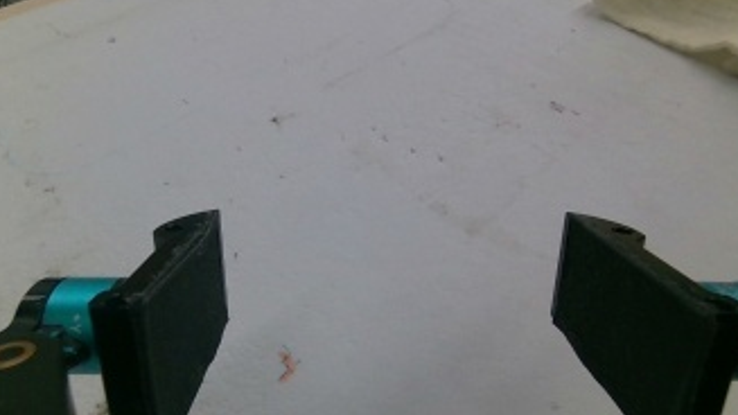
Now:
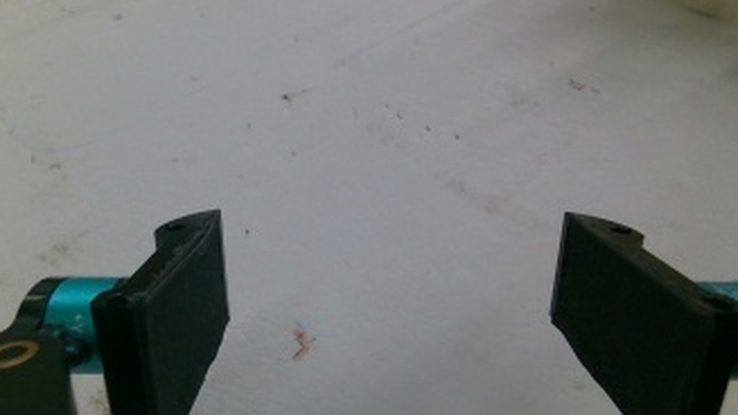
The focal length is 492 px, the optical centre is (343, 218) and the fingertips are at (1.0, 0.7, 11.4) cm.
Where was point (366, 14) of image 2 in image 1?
[354, 36]
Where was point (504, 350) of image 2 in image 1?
[483, 372]
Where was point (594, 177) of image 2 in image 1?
[573, 198]
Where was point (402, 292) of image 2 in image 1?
[386, 314]
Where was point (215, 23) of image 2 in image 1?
[207, 46]
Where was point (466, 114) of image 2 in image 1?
[449, 136]
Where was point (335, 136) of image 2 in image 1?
[322, 159]
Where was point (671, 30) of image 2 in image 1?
[650, 53]
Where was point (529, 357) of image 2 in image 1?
[507, 379]
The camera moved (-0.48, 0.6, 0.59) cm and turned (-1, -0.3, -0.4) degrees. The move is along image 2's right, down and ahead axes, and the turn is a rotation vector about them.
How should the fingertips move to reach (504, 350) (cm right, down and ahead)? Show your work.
In image 1: (483, 372)
Lens distortion: small
Without the rotation = (483, 372) rotated by (1, 0.3, 0.4) degrees = (484, 364)
Disparity in x = 484 - 504 = -20 px
Pixels from centre = 484 - 343 = 141 px
Depth = (focal length * move right - pixels from centre * move ahead) / disparity = (492 * (-0.48) - 141 * 0.59) / (-20) = (-236.16 - 83.19) / (-20) = -319.35 / (-20) = 16.0 cm
Right of the camera = (x - centre x) * depth / focal length = (504 - 343) * 16.0 / 492 = 5.2 cm
Down from the camera = (y - centre y) * depth / focal length = (350 - 218) * 16.0 / 492 = 4.3 cm
Offset = (right, down, depth) - fingertips = (5.2, 4.3, 16.0) - (1.0, 0.7, 11.4) = (4.2, 3.6, 4.6) cm
Is that point where the fingertips would close? no
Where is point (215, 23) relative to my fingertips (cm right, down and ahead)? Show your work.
In image 1: (207, 46)
Lens distortion: small
Without the rotation = (207, 46) rotated by (1, 0.3, 0.4) degrees = (210, 36)
Disparity in y = 36 - 23 = 13 px
Pixels from centre = 36 - 218 = -182 px
Depth = (focal length * move down - pixels from centre * move ahead) / disparity = (492 * 0.6 - (-182) * 0.59) / 13 = (295.2 - (-107.38)) / 13 = 402.58 / 13 = 31.0 cm
Right of the camera: about -8.1 cm
Down from the camera: about -12.4 cm
Offset = (right, down, depth) - fingertips = (-8.1, -12.4, 31.0) - (1.0, 0.7, 11.4) = (-9.1, -13.1, 19.6) cm
Is that point where the fingertips would close? no
